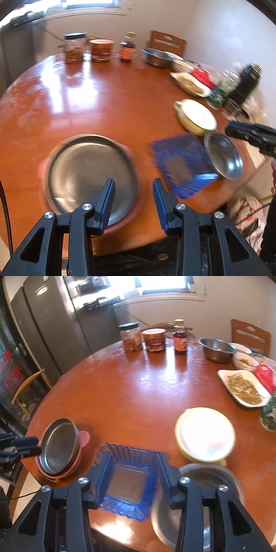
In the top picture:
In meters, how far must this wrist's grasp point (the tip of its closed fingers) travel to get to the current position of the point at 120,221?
0.077

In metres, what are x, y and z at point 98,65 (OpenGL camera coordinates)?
(-0.160, 0.306, -0.465)

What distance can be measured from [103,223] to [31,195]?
200 mm

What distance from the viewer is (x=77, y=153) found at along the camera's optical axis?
7.44 inches

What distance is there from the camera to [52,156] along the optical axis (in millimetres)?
165

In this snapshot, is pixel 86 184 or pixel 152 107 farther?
pixel 152 107

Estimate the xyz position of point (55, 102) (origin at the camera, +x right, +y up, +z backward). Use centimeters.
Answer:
(-22.6, 10.4, -29.6)

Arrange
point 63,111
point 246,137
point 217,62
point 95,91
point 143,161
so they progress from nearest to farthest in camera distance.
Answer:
point 246,137, point 143,161, point 63,111, point 95,91, point 217,62

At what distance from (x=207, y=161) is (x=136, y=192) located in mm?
169

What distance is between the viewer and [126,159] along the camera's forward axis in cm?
19.5

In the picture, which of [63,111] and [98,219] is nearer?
[98,219]

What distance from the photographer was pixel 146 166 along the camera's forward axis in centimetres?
25.1

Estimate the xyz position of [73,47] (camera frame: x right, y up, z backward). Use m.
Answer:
(-0.257, 0.376, -0.388)

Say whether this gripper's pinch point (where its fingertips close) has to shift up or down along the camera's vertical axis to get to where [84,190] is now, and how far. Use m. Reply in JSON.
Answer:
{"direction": "down", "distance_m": 0.032}

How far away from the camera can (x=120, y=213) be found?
0.520ft

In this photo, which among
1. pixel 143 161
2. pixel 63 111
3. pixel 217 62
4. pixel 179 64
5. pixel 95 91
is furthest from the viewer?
pixel 217 62

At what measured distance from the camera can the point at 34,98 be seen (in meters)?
0.289

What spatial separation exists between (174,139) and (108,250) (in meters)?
0.235

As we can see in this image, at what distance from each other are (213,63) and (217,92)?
761mm

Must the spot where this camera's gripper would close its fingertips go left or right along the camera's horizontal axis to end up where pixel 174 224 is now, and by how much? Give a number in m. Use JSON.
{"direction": "right", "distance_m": 0.026}

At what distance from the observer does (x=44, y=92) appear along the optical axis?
31.0cm

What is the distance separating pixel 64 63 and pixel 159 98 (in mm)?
439

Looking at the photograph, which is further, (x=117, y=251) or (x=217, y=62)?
(x=217, y=62)

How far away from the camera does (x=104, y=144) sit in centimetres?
19.9

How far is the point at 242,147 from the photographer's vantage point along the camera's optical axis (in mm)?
384

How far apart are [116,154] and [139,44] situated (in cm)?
144.4

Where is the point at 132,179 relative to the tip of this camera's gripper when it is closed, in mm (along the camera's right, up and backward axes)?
(-6, -16, -59)
